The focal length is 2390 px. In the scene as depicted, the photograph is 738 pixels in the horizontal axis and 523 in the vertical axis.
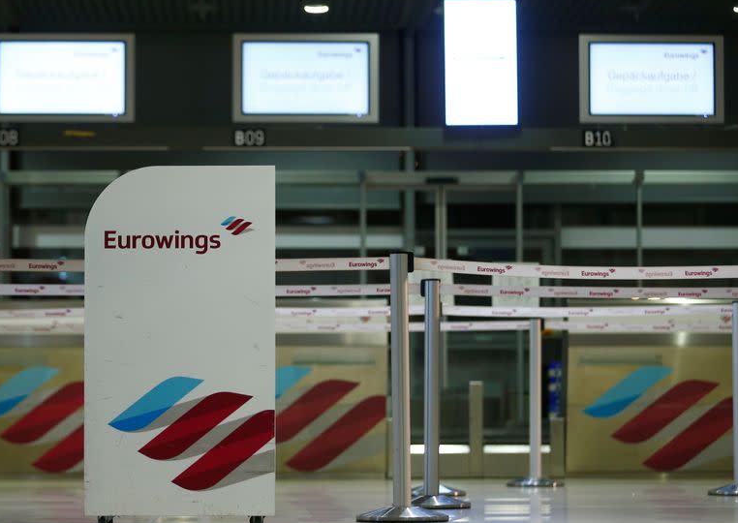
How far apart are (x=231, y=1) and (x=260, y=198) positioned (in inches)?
646

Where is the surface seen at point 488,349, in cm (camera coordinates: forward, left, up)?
(2344, -117, -86)

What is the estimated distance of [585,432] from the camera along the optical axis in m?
20.2

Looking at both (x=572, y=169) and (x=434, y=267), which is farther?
(x=572, y=169)

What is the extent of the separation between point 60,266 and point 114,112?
9103 mm

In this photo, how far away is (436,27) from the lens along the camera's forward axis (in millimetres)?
29412

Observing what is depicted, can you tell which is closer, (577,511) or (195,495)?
(195,495)

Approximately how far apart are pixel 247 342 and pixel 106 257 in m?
0.76

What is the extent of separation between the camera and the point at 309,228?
80.7 feet

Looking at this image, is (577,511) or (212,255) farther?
(577,511)

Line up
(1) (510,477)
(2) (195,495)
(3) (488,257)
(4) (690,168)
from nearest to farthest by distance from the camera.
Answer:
1. (2) (195,495)
2. (1) (510,477)
3. (3) (488,257)
4. (4) (690,168)

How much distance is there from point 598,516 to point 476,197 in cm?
1297

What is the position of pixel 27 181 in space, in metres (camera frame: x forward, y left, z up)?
(24.59, 3.51, 0.82)

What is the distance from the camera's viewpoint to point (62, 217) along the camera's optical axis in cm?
2456

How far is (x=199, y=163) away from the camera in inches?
1143

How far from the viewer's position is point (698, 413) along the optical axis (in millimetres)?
20421

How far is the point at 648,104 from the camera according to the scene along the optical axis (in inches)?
932

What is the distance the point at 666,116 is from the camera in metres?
23.7

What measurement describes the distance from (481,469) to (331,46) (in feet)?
17.8

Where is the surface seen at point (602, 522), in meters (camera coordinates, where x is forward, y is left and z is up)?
(11.81, -1.15, -1.29)

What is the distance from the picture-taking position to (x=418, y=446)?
19.6 m

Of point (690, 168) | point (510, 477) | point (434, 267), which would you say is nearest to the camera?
point (434, 267)

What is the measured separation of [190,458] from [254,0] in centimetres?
1668
